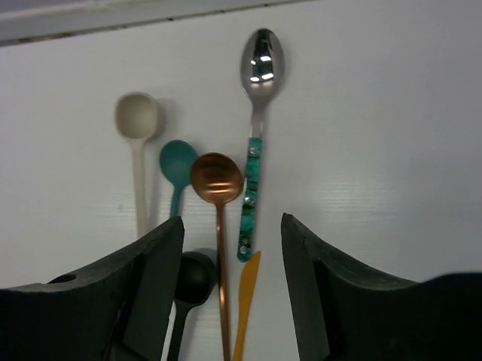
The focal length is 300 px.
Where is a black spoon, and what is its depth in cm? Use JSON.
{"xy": [196, 277], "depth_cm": 26.5}
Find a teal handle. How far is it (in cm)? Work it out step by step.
Pixel: (251, 178)
Edges: (243, 261), (256, 138)
Size in pixels = √((256 - 243)² + (261 - 138)²) = 124 px
True size ≈ 11.4 cm
Distance from the camera = focal length × true size / size in pixels = 300 × 11.4 / 124 = 27.6 cm
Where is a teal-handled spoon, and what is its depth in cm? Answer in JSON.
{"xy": [178, 156], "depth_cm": 27.9}
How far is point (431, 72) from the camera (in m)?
0.25
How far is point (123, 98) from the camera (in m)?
0.28
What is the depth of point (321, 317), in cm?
7.6
